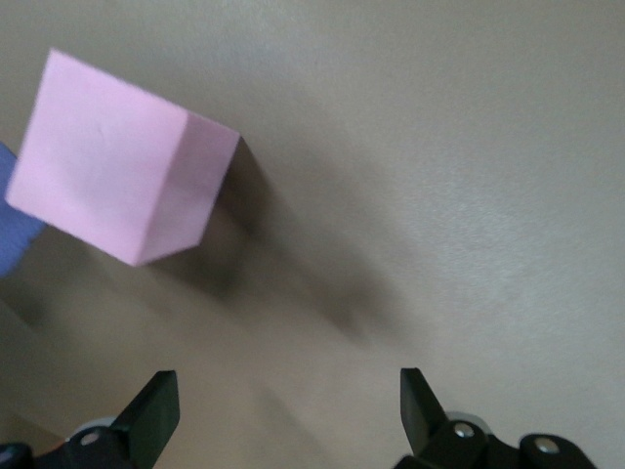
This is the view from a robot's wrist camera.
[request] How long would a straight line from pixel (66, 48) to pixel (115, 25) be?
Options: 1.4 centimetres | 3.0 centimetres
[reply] 3.0 centimetres
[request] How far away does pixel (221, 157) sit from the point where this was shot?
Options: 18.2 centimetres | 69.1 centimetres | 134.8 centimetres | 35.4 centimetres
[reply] 18.2 centimetres
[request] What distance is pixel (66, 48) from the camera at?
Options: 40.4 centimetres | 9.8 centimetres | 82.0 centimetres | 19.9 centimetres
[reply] 19.9 centimetres
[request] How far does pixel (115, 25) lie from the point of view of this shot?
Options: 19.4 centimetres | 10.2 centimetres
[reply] 19.4 centimetres
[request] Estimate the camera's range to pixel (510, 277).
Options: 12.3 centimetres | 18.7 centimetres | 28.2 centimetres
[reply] 18.7 centimetres
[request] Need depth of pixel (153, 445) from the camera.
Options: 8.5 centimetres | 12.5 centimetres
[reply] 12.5 centimetres
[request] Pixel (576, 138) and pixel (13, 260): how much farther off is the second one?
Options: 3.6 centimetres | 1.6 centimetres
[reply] 3.6 centimetres
